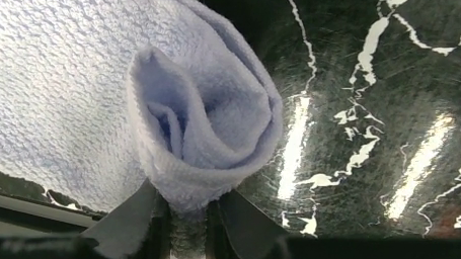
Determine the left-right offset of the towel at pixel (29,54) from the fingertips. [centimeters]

left: 5.8 cm

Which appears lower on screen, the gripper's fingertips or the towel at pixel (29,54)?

the gripper's fingertips

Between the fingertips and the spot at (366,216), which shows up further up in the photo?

the fingertips

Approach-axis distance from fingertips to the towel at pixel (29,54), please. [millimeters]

around 30 mm

